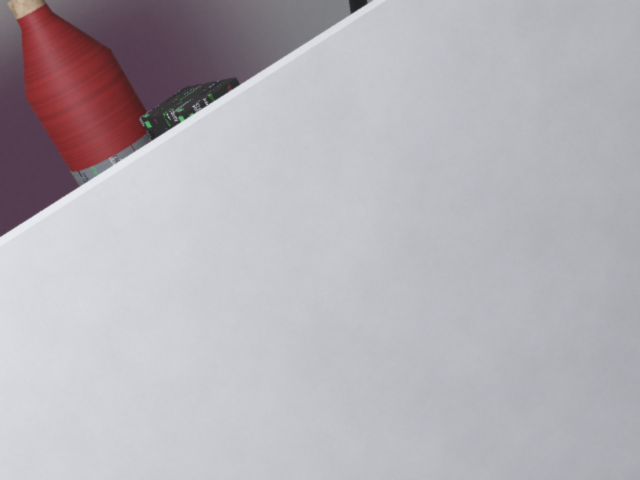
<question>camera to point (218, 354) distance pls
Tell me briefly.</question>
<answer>About 0.722 m from the camera.</answer>
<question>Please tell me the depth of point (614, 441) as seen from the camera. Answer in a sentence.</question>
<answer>The camera is 0.856 m from point (614, 441).</answer>
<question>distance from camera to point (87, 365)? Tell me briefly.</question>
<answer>Roughly 0.689 m.</answer>
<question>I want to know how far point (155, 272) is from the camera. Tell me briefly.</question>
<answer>Roughly 0.700 m from the viewpoint.</answer>
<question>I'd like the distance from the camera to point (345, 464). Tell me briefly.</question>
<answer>0.767 m or so.</answer>
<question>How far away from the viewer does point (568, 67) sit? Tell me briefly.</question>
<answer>Roughly 0.805 m from the viewpoint.</answer>
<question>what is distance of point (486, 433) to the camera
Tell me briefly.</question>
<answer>Close to 0.810 m.</answer>
